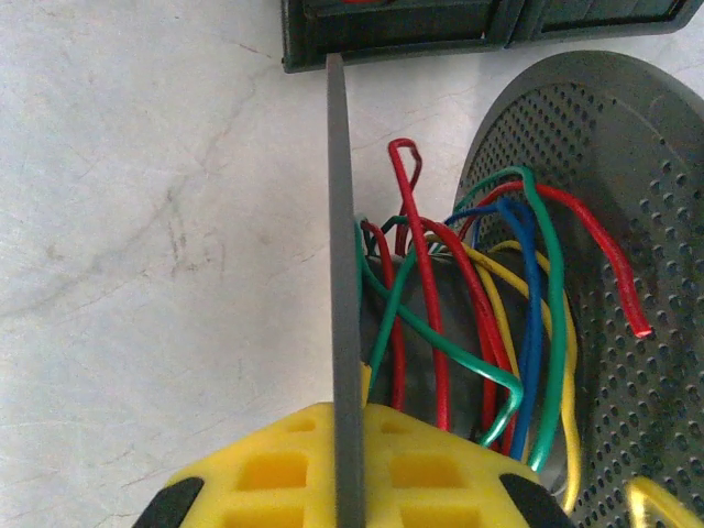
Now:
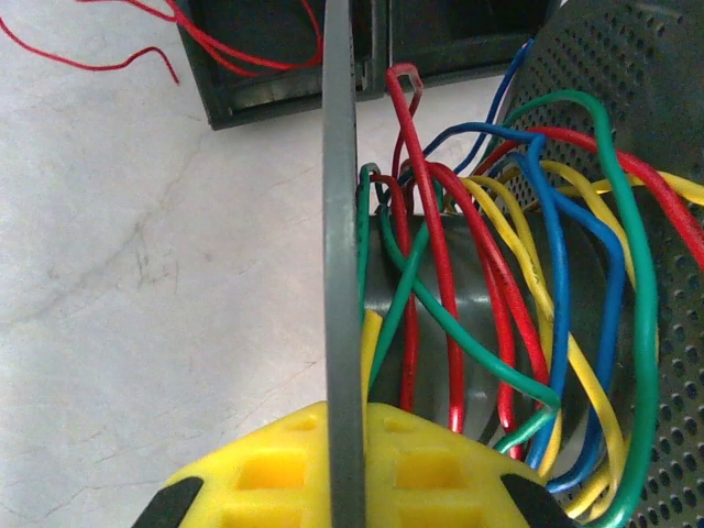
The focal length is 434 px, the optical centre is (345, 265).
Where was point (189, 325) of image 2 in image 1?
[238, 323]
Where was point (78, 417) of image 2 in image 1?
[98, 435]
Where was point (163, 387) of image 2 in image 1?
[205, 398]
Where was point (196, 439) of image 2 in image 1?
hidden
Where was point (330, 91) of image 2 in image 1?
moved
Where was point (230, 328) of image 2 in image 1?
[288, 328]
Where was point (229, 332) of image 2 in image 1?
[287, 333]
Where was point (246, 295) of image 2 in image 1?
[309, 288]
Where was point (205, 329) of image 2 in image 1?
[257, 329]
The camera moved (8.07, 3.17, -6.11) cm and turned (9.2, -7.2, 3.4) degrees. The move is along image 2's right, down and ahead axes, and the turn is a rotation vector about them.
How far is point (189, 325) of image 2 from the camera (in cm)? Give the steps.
Same point in image 1: (238, 323)
Lens distortion: small
Corrected for the turn = (238, 323) rotated by (-9.2, 7.2, -3.4) degrees = (297, 399)
Parallax in x = 297 - 189 = 108 px
Pixels from centre = 297 - 345 = -48 px
Depth = (focal length · move right - pixels from centre · move ahead) / parallax = (434 · 8.07 - (-48) · (-6.11)) / 108 = (3502.38 - 293.28) / 108 = 3209.1 / 108 = 29.7 cm
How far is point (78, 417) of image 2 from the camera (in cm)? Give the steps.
Same point in image 1: (98, 435)
Lens distortion: small
Corrected for the turn = (98, 435) rotated by (-9.2, 7.2, -3.4) degrees = (162, 521)
Parallax in y = 521 - 417 = 104 px
Pixels from centre = 521 - 265 = 256 px
Depth = (focal length · move down - pixels from centre · move ahead) / parallax = (434 · 3.17 - 256 · (-6.11)) / 104 = (1375.78 - (-1564.16)) / 104 = 2939.94 / 104 = 28.3 cm
